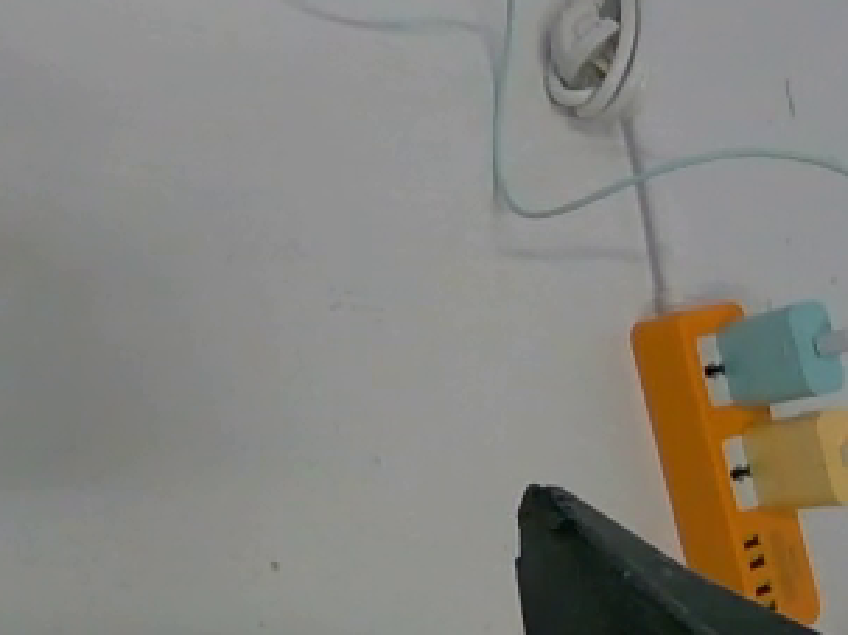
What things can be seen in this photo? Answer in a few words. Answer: Orange power strip, teal and yellow adapters, cables, white plug, dark gripper part
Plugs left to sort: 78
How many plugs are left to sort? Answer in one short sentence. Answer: There are 78 plugs left to sort.
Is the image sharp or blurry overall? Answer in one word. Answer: Blurry
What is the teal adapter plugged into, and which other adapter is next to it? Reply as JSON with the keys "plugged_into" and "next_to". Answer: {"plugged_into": "orange power strip", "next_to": "yellow adapter"}
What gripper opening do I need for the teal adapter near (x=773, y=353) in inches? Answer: 2.0
